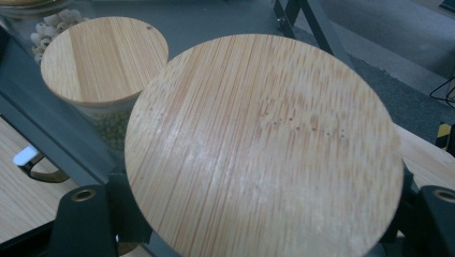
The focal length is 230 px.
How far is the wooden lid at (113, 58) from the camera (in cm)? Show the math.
Real size ≈ 6.4 cm
Edge pixels: (42, 76), (166, 45)
Size in pixels = √((166 - 42)² + (76 - 45)²) = 128 px
Distance = focal length · real size / size in pixels = 230 · 6.4 / 128 = 11.5 cm
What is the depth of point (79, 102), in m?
0.111
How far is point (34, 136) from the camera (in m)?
0.167
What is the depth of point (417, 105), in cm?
121.7
